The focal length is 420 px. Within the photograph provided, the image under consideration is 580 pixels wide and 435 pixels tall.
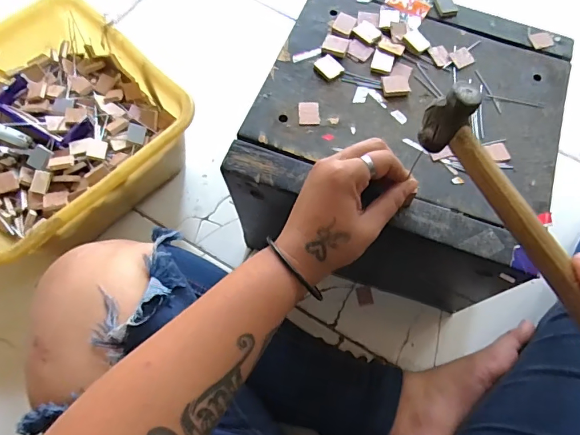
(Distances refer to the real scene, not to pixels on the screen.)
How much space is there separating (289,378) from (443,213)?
228 mm

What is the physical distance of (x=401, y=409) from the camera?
424 millimetres

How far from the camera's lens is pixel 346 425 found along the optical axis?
41.7 cm

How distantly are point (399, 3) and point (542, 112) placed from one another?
185 mm

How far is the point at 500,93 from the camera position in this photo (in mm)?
391

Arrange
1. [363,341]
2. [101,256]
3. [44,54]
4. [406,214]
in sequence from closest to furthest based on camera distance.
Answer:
[406,214] → [101,256] → [363,341] → [44,54]

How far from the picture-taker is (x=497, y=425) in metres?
0.365

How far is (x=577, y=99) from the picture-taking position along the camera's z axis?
67.0 centimetres

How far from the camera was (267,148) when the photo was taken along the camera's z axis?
37.1 centimetres

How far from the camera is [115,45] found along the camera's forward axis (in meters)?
0.541

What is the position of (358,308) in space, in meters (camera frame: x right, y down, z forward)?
(0.088, 0.116, 0.523)

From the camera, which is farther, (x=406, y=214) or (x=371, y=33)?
(x=371, y=33)

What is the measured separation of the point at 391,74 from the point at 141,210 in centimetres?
37.2

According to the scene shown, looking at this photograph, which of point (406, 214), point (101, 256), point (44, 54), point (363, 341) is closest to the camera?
point (406, 214)

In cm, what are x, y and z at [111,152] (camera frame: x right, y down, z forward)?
(-20.7, -7.6, 50.8)

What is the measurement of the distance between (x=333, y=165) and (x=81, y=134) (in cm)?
36.4

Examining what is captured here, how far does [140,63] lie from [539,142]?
44.7 centimetres

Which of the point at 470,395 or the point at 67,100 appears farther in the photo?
the point at 67,100

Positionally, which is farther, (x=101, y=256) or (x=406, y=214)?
(x=101, y=256)

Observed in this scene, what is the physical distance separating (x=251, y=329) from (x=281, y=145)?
16.6 centimetres

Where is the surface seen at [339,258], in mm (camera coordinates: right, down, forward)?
(37, 30, 299)

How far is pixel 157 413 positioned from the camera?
25.0 cm

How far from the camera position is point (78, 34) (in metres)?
0.589
